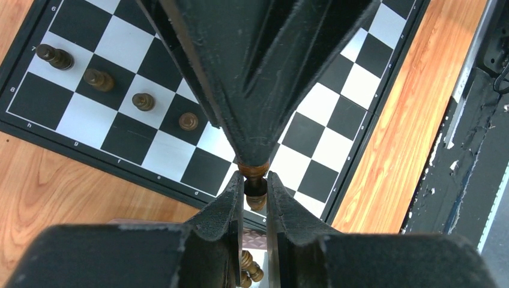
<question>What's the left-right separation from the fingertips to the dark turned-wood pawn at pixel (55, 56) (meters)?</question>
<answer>0.147 m to the left.</answer>
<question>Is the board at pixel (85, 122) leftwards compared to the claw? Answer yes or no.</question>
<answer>Yes.</answer>
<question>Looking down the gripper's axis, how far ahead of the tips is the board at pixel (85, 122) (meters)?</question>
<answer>0.068 m.</answer>
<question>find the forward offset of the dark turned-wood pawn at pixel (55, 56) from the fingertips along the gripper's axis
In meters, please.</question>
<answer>0.088 m.</answer>
